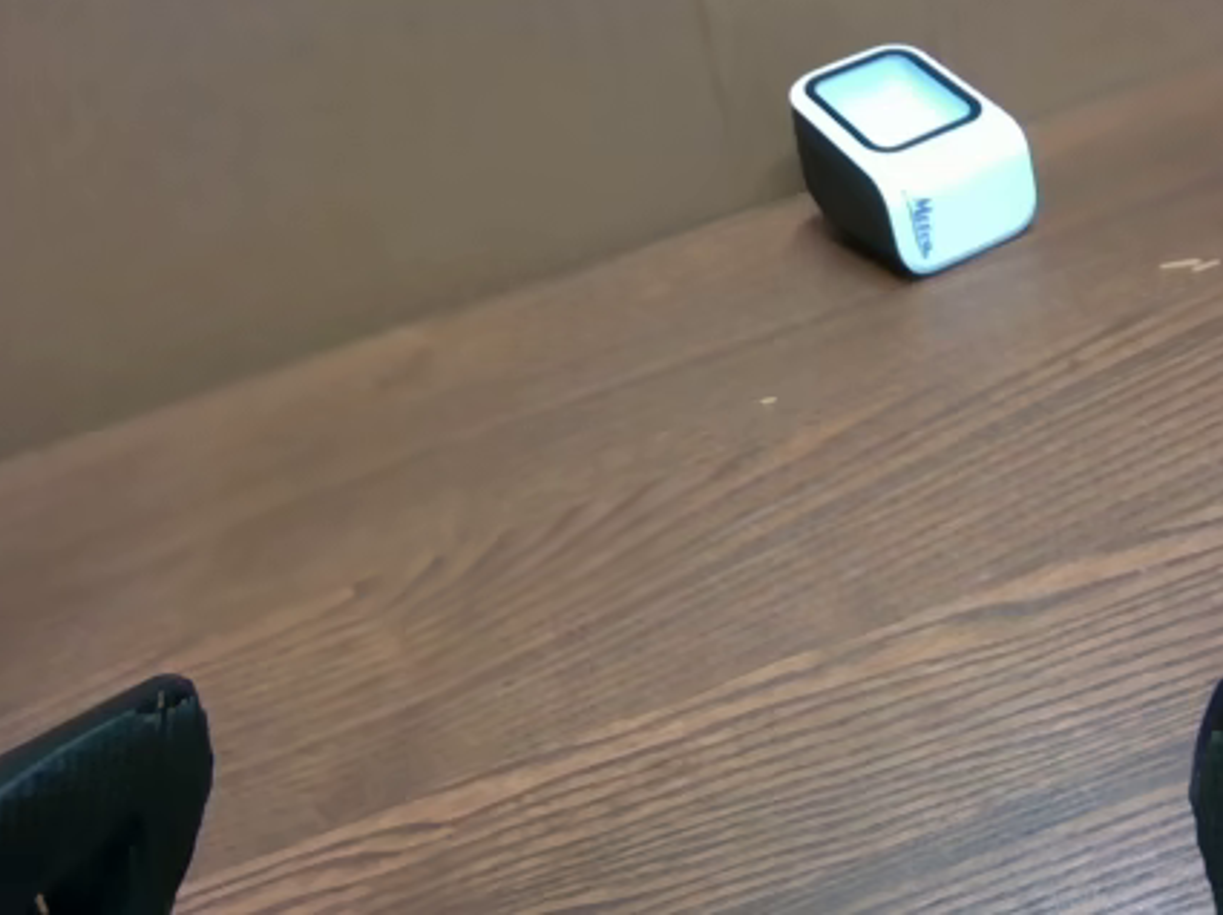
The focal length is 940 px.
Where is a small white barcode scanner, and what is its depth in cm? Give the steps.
Pixel: (916, 156)
Edges: (815, 197), (1005, 113)
Apparent span = √((1005 - 815)² + (197 - 113)²) = 208 px
Physical span ≈ 11.3 cm
Depth = focal length · physical span / apparent span = 940 · 11.3 / 208 = 51.1 cm
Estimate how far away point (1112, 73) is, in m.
0.644
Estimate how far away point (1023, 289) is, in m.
0.462
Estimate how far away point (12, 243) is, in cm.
55.8
